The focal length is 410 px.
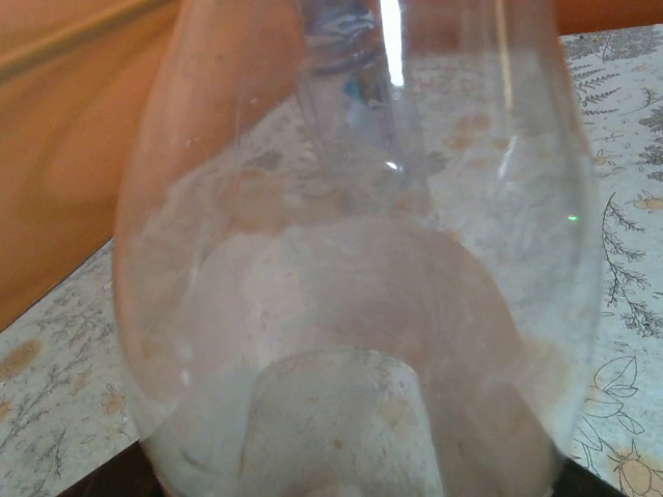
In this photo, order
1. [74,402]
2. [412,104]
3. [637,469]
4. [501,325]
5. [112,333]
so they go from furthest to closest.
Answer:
[412,104], [112,333], [74,402], [501,325], [637,469]

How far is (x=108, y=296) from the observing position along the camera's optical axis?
0.376 metres

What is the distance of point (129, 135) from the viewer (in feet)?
1.659

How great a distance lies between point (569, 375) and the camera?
0.676ft

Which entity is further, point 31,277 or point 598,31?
point 598,31

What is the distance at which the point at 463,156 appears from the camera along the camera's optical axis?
0.329m

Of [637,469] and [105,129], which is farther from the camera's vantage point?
[105,129]

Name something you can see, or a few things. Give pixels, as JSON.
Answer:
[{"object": "bottle", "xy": [362, 310]}]

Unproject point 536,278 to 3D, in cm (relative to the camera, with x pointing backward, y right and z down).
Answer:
(-24.7, 12.6, 1.8)

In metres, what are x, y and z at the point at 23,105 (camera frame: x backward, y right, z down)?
(-0.412, -0.317, -0.147)

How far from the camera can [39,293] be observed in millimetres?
449

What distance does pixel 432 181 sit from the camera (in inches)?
12.18

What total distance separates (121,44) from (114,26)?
0.019 m

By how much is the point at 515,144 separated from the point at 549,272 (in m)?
0.135

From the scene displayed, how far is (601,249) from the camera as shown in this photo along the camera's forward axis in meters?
0.250

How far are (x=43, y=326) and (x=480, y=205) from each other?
0.397 meters

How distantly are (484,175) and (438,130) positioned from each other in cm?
6.2

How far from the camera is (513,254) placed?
0.262m
